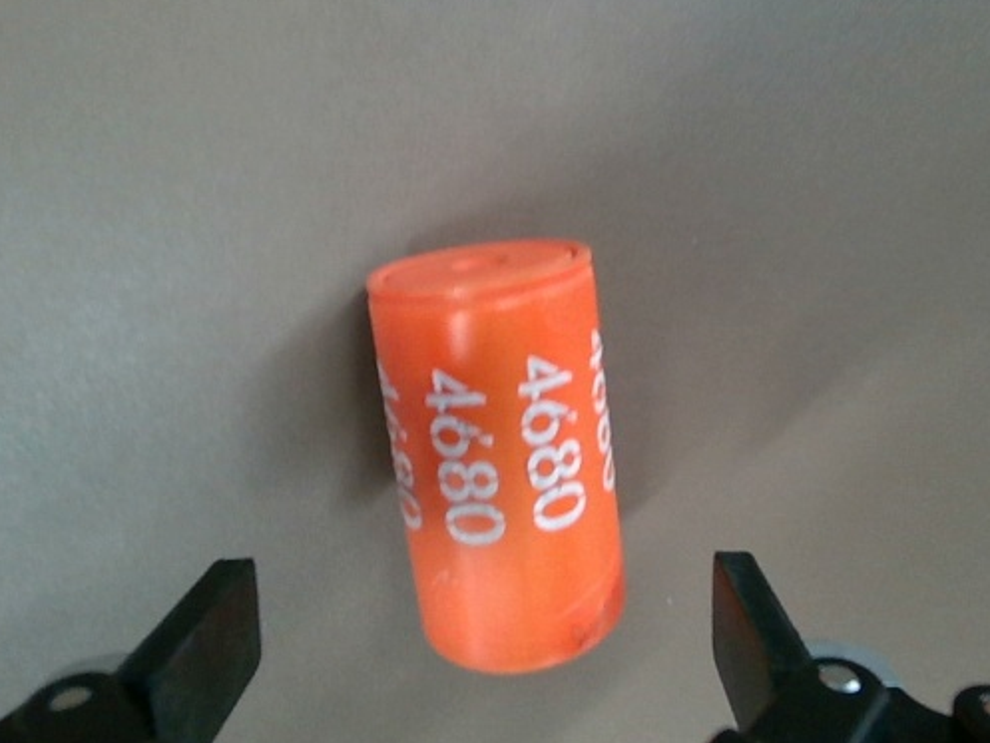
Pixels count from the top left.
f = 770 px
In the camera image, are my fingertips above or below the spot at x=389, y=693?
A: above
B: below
A

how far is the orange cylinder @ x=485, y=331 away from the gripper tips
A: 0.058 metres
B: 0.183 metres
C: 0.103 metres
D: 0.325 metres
A

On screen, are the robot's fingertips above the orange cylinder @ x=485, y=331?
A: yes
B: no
B

